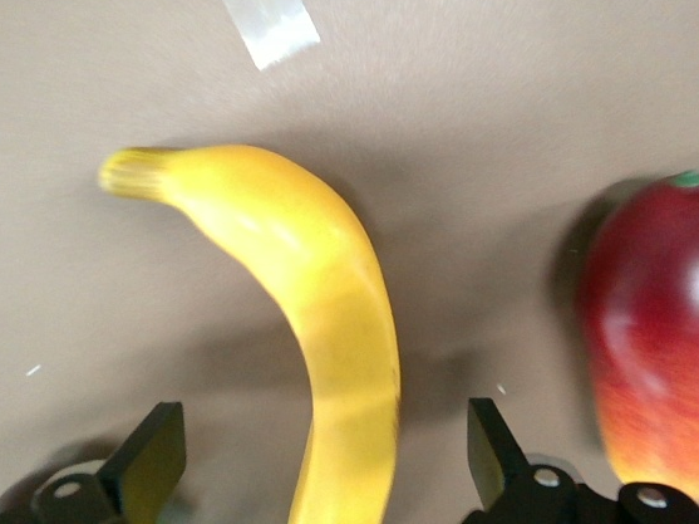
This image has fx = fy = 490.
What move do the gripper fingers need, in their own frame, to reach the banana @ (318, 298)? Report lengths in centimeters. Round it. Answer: Left: 0 cm, then up: 4 cm, then back: 1 cm.
